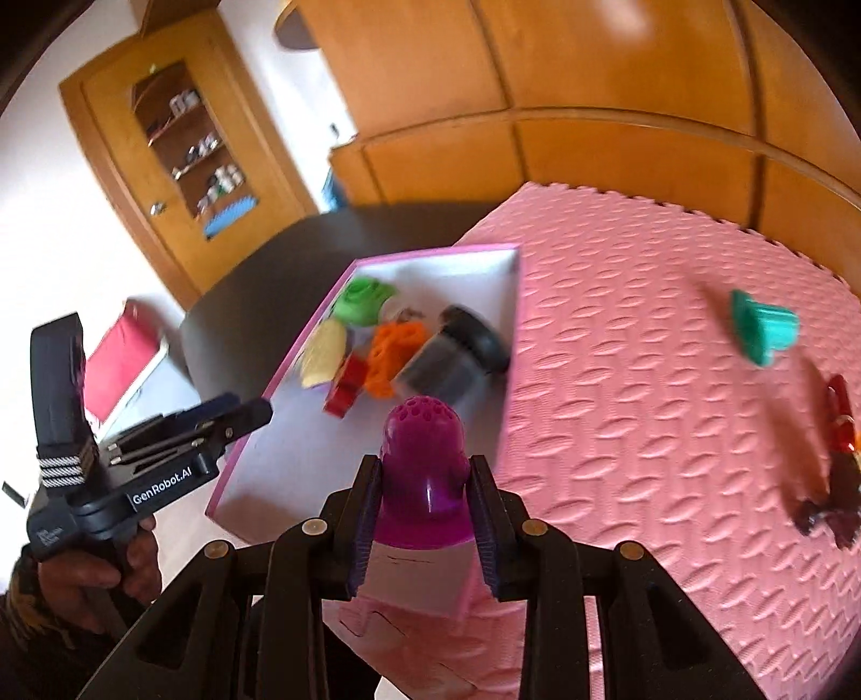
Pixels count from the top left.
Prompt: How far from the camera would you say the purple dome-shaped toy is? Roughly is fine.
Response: 4 inches

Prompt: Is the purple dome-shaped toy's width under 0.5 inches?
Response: no

